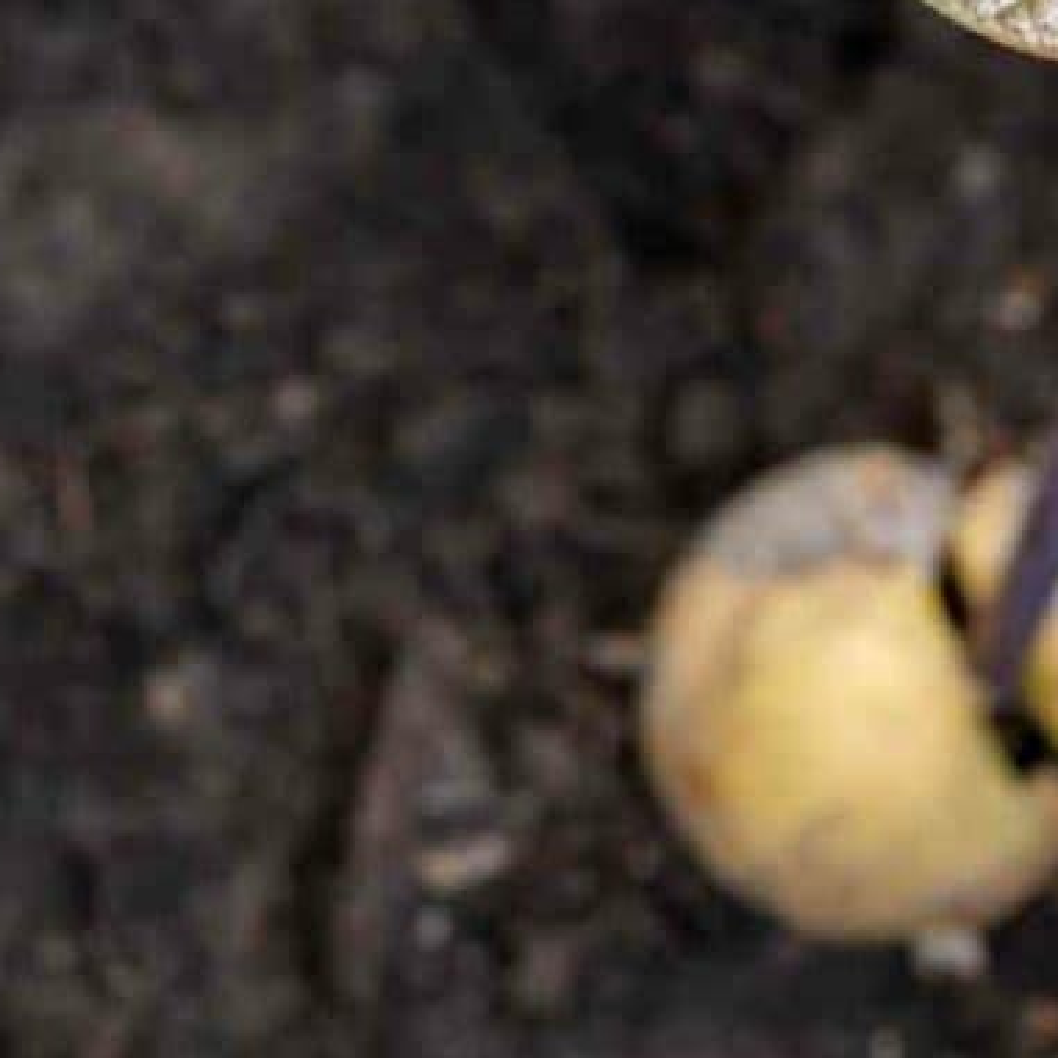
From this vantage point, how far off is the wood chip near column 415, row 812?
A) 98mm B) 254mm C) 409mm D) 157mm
C) 409mm
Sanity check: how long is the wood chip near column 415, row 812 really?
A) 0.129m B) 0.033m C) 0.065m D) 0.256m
B) 0.033m
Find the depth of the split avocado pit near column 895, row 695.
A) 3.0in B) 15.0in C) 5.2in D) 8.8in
B) 15.0in
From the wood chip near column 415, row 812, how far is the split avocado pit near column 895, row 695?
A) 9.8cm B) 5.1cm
B) 5.1cm
